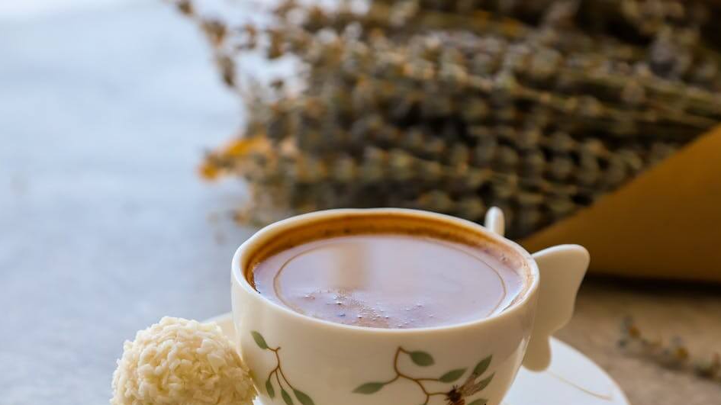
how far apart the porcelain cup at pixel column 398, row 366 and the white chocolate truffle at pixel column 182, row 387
47 mm
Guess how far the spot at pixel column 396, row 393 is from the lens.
316 mm
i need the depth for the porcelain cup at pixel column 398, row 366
313 mm
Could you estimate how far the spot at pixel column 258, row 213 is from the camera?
487 mm
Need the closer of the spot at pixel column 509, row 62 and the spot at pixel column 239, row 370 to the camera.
the spot at pixel column 239, row 370
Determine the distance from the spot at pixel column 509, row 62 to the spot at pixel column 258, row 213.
99 mm
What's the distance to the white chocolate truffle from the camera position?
320 mm
